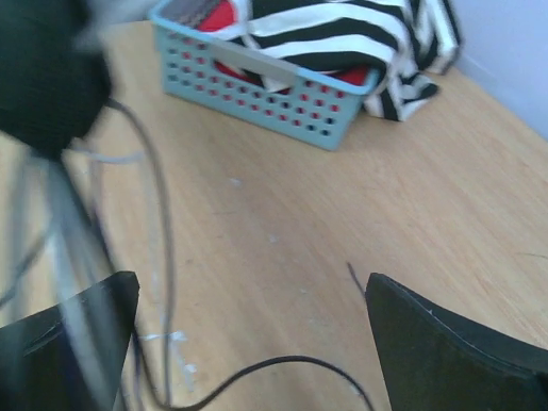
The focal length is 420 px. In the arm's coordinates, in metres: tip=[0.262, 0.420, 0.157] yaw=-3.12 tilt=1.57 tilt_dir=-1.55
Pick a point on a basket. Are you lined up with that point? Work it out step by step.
Basket: pixel (315, 112)
Spot straight below the gripper: (227, 410)
Error right in the image ≈ 0.067 m
Error up in the image ≈ 0.263 m
Image right, in the arm's axes = (cos(yaw), sin(yaw)) = (cos(-3.12), sin(-3.12)) = (-1.000, -0.022)
Image up, in the arm's axes = (-sin(yaw), cos(yaw)) = (0.022, -1.000)
Move = error right × image right + error up × image up = 0.067 × (-1.000, -0.022) + 0.263 × (0.022, -1.000) = (-0.061, -0.264) m
New position = tip + move = (0.262, 0.420) + (-0.061, -0.264) = (0.201, 0.156) m
Length of the move = √((-0.061)² + (-0.264)²) = 0.271 m
Lined up (within 0.02 m)? 0.271 ≥ 0.02, so no
